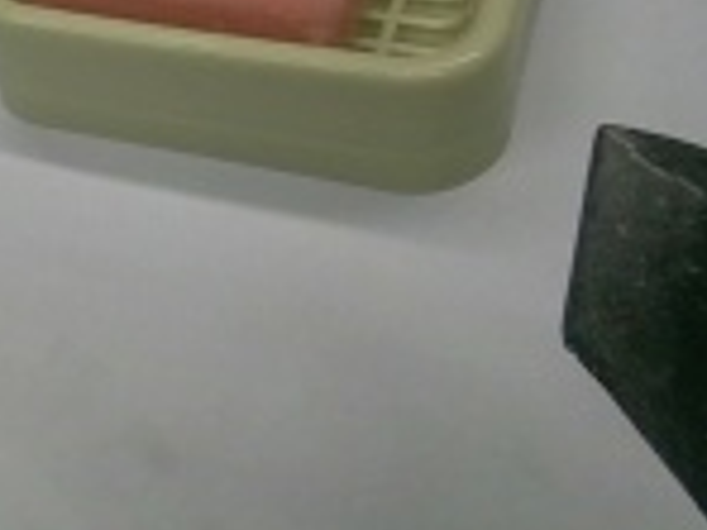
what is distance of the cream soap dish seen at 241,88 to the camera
Maybe 21.2 cm.
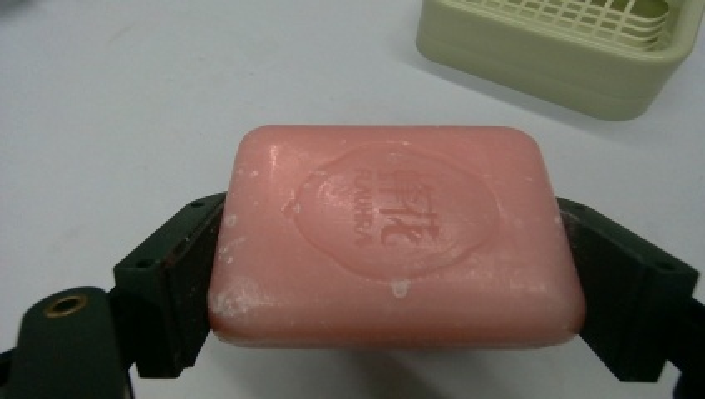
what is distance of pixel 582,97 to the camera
Maybe 17.0 cm.
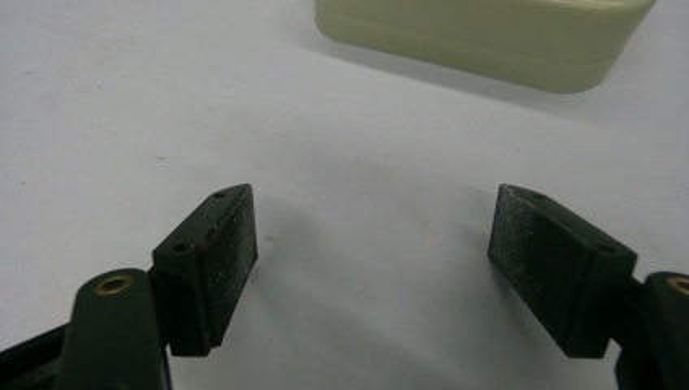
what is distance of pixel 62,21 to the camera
Maybe 17.2 cm.
